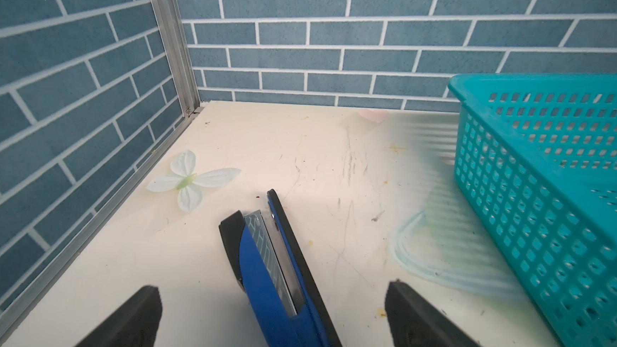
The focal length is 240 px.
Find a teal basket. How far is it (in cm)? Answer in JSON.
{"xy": [539, 158], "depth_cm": 15.1}
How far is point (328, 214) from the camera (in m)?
0.258
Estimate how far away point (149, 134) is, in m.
0.432
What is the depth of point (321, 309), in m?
0.162
